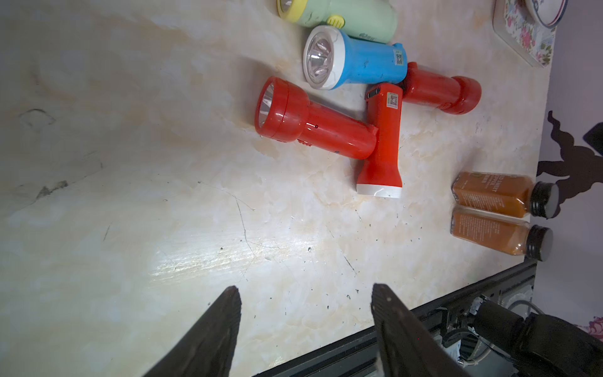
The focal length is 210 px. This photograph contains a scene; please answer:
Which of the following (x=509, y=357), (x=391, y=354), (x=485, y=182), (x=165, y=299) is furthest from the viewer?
(x=509, y=357)

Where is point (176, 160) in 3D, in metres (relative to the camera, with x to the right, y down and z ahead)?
(-0.102, -0.015, 0.167)

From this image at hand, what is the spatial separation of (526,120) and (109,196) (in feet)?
2.323

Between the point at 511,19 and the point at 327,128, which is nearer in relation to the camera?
the point at 327,128

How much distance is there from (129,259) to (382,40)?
29.7 cm

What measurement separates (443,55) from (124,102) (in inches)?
15.14

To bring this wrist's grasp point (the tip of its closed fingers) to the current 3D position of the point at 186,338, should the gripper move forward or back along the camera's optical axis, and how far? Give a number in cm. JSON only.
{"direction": "back", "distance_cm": 2.9}

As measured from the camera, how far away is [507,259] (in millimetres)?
488

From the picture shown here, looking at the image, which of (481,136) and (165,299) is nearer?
(165,299)

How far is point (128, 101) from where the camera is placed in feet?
0.493

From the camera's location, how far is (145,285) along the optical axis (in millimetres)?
167

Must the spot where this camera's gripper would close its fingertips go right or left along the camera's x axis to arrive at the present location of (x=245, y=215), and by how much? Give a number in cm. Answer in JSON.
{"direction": "left", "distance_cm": 5.5}

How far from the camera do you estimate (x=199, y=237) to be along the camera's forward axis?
0.181m

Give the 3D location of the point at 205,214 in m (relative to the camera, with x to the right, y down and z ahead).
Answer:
(-0.085, 0.027, 0.182)

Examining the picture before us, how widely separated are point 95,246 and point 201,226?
0.069 m

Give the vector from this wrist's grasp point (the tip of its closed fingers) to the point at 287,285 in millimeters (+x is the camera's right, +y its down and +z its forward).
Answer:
(-17, 55, 131)

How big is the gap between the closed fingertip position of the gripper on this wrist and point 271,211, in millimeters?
120

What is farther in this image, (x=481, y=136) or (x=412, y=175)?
(x=481, y=136)

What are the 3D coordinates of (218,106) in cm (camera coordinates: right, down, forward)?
(-7.2, -5.9, 17.7)

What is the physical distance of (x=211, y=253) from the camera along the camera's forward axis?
187mm

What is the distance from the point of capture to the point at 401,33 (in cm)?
26.4

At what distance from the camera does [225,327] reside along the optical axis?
0.081m

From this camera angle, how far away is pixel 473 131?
0.362 m

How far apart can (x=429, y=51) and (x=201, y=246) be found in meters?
0.359

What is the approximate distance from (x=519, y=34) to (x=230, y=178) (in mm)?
574

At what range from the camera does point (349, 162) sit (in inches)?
9.71

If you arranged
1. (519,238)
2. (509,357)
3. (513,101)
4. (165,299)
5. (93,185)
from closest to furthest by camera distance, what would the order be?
(93,185) → (165,299) → (519,238) → (509,357) → (513,101)
